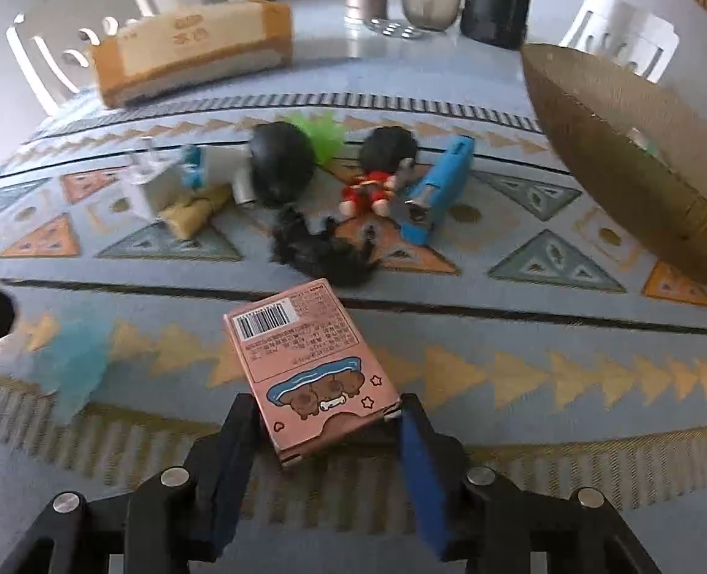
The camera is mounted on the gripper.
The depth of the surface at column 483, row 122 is 0.268 m.
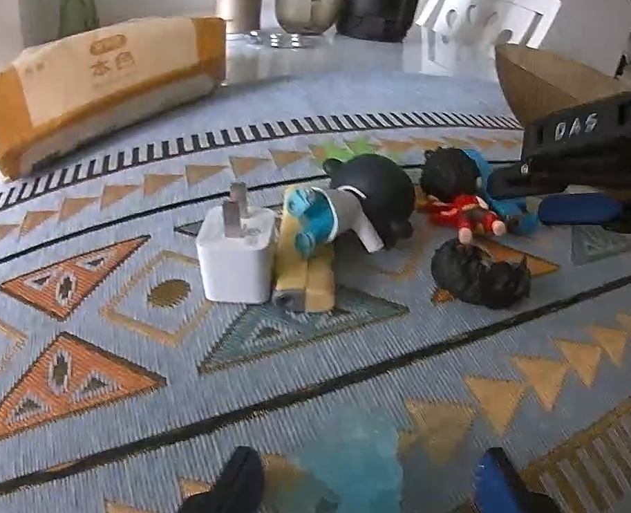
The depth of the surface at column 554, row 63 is 0.368 m.
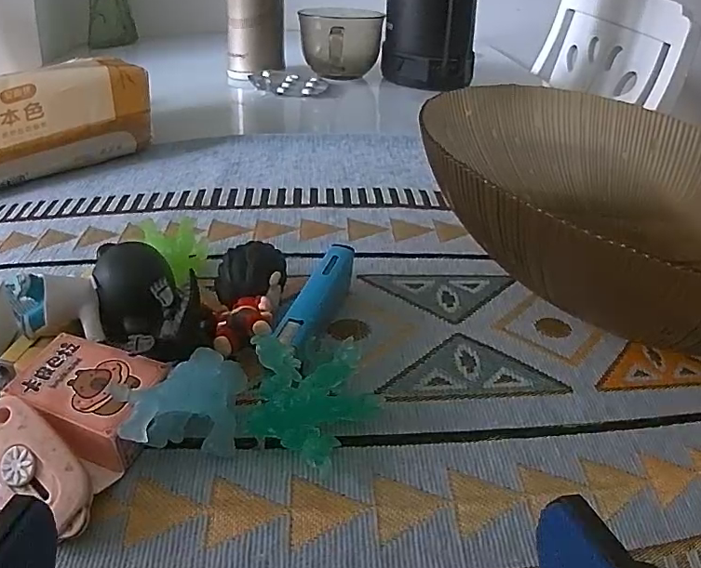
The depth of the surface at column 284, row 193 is 0.367 m.
